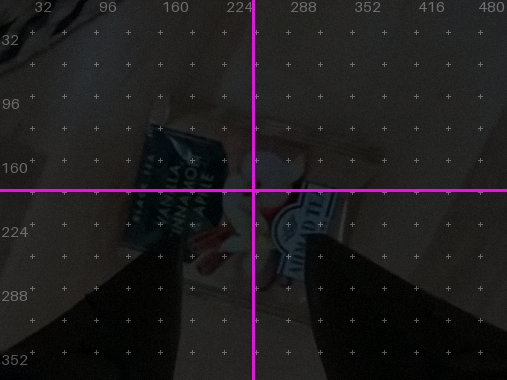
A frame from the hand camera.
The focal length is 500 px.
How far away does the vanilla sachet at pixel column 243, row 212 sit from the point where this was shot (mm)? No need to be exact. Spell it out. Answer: One hundred seventy millimetres.
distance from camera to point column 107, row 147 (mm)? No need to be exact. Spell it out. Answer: One hundred sixty-six millimetres.
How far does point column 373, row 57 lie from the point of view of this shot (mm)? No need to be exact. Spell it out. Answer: One hundred sixty-four millimetres.
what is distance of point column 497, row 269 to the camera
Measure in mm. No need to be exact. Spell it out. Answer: One hundred eighty millimetres.
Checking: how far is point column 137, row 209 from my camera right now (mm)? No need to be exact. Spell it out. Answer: One hundred sixty-nine millimetres.
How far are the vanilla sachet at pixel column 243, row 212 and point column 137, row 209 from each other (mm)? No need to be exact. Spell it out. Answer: Thirty-six millimetres.
